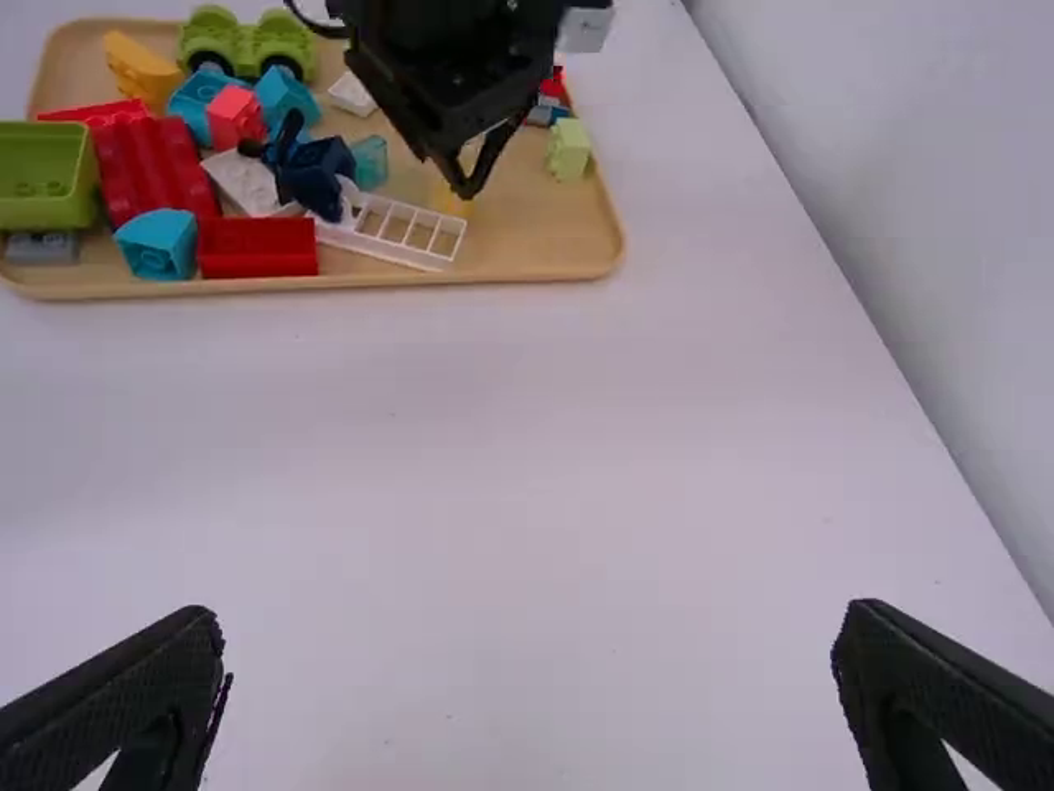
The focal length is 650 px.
true length of the plain red block at (257, 248) ... 6.5 cm
the pale green block at (568, 149) / the plain red block at (257, 248) distance ... 22.7 cm
true width of the plain red block at (257, 248) ... 3.5 cm
measured depth of the green open box ... 36.6 cm
distance the green open box at (48, 175) to the red ribbed block at (153, 170) ... 5.5 cm
